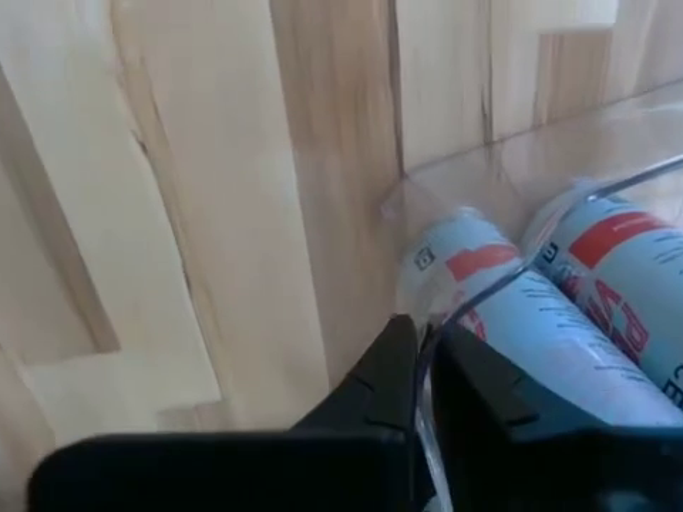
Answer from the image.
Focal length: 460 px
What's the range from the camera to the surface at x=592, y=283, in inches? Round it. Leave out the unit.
6

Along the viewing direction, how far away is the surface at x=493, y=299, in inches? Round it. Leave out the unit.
5

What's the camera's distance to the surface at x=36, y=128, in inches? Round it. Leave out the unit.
7

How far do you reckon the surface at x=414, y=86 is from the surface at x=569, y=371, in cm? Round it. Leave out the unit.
12

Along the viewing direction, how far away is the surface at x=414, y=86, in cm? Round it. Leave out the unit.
18

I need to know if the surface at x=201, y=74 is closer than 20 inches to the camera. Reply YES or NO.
YES

